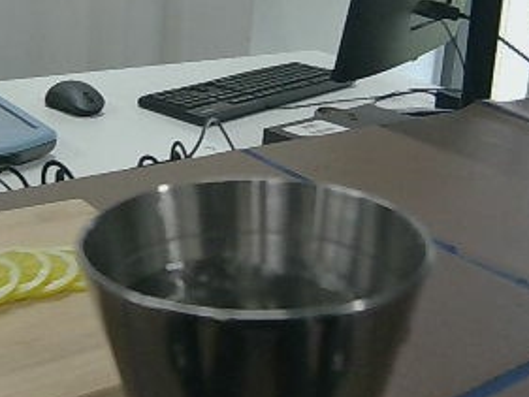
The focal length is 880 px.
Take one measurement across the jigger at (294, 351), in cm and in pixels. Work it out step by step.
Real size ≈ 3.8 cm
Edges: (112, 351), (400, 351)
Size in pixels = 400 − 112 = 288 px
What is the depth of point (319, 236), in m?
0.14
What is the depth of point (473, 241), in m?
0.72
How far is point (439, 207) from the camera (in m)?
0.78
